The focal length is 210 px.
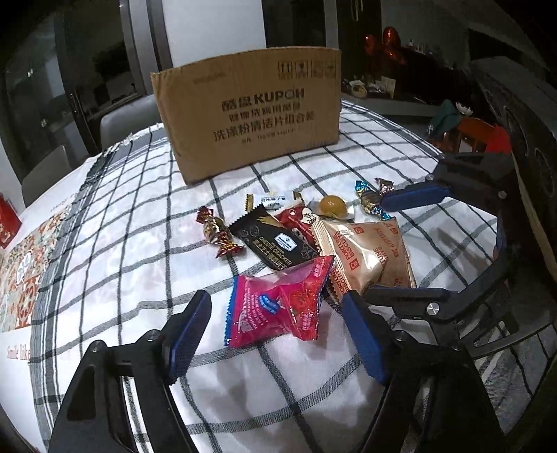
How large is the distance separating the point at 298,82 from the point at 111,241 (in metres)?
0.30

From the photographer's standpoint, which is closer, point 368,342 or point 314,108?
point 368,342

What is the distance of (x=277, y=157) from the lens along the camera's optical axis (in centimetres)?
28.4

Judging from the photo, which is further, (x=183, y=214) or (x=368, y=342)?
(x=183, y=214)

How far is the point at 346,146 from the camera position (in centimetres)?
29.9

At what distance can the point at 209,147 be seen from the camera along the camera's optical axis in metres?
0.23

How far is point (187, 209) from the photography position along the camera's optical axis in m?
0.23

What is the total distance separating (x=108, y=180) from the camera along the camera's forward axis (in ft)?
1.06

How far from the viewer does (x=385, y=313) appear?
134mm

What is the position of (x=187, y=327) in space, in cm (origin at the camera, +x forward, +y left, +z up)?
(7.9, 3.7, -3.8)

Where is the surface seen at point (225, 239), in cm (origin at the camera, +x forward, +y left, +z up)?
(18.1, 4.4, -0.2)

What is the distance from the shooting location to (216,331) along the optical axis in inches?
5.42

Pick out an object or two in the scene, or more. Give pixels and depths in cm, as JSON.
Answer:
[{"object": "checked desk", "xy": [114, 278], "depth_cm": 17.1}, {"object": "pink packet", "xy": [279, 302], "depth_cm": 11.7}, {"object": "cardboard box", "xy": [250, 117], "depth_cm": 22.3}]

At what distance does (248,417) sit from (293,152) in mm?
301

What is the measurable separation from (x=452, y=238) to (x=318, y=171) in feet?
0.59

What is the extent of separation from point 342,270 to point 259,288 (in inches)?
2.16

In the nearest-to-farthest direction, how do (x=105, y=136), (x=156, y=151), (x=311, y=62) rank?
(x=311, y=62) → (x=156, y=151) → (x=105, y=136)

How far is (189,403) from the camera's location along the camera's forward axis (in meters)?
0.10
